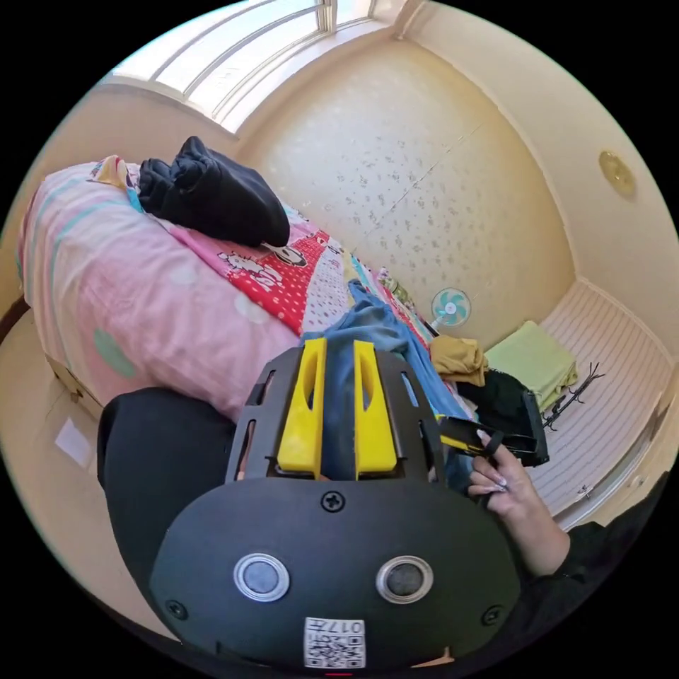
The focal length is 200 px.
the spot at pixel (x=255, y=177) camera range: 41 cm
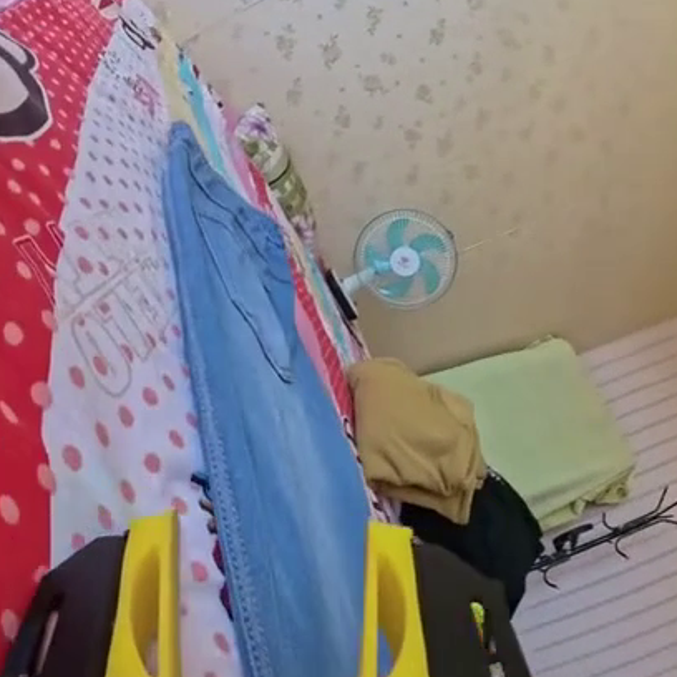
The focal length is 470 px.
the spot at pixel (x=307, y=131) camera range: 175 cm
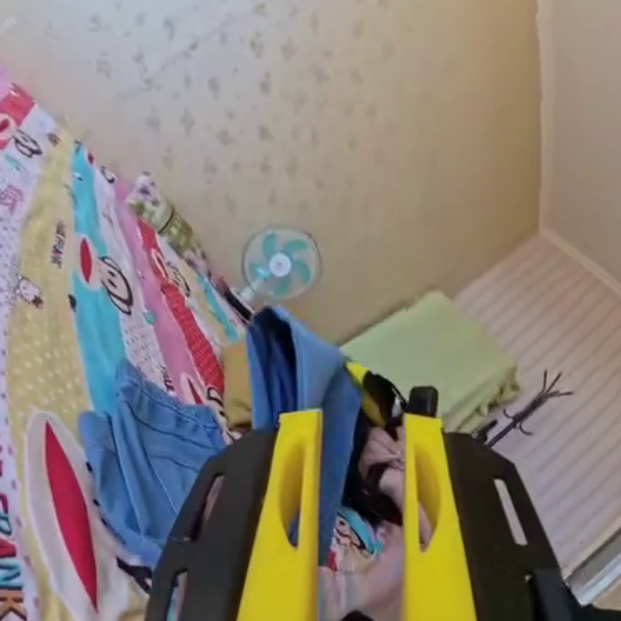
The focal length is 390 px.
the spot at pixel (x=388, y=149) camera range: 221 cm
